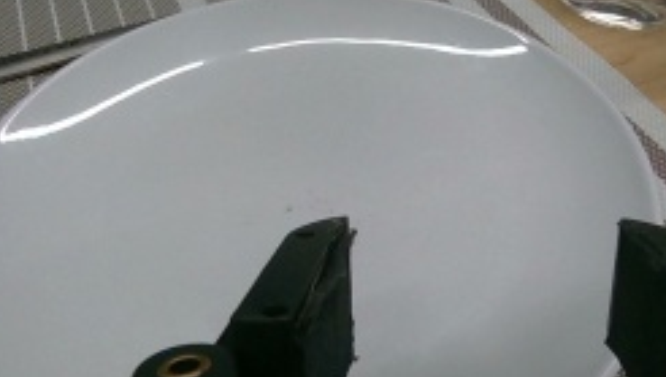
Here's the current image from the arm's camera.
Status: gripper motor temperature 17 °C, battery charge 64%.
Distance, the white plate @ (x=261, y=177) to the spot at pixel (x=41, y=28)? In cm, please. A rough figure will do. 14 centimetres
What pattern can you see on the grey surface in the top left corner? Thin pale lines
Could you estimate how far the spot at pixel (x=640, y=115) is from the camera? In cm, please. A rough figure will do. 21 centimetres
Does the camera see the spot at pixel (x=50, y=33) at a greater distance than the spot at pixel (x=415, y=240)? yep
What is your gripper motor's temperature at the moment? 17 °C
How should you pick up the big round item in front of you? Grip it gently by the rim and keep it level, as it is smooth and could slip or break.
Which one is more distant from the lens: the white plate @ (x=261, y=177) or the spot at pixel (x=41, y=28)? the spot at pixel (x=41, y=28)
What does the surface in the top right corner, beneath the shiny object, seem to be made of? It looks like light brown wood.
